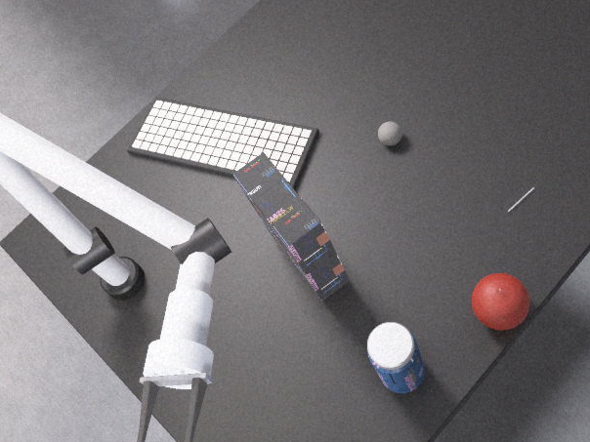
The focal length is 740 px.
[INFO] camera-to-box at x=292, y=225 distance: 1.03 m
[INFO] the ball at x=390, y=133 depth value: 1.27 m
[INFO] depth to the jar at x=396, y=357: 0.99 m
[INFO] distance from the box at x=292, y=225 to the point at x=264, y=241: 0.26 m
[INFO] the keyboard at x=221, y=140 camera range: 1.38 m
